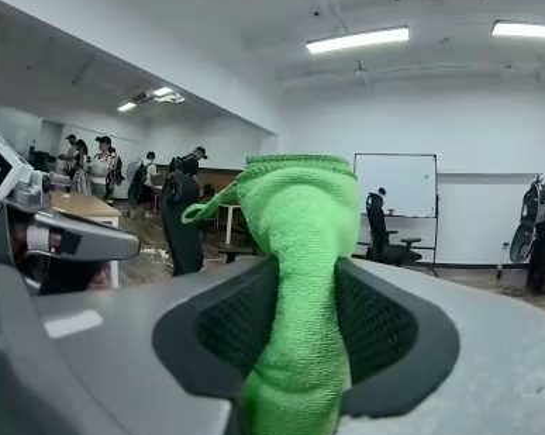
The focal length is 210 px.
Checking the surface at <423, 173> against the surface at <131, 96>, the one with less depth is the surface at <423, 173>.
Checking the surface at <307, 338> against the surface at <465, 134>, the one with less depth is the surface at <307, 338>.
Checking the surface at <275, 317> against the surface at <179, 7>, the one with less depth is the surface at <275, 317>.
